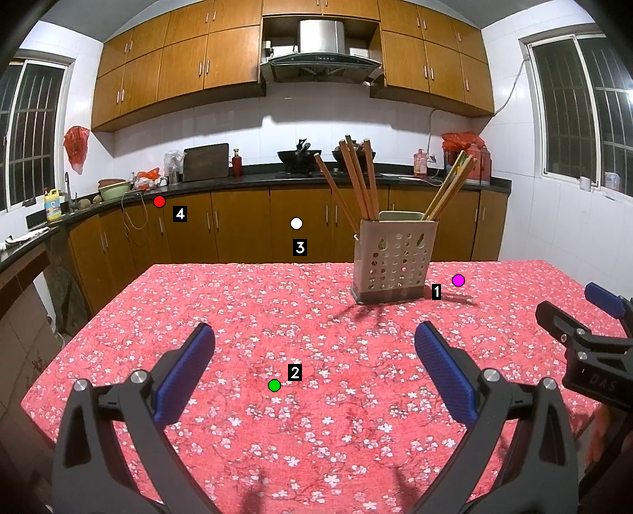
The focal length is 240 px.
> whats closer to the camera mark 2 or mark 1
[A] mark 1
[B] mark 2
[B]
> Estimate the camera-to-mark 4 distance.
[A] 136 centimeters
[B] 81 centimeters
[A]
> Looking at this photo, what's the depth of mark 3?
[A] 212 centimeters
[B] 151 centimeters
[B]
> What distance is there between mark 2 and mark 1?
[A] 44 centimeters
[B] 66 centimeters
[A]
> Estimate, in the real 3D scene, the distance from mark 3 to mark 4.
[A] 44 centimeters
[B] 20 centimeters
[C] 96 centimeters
[C]
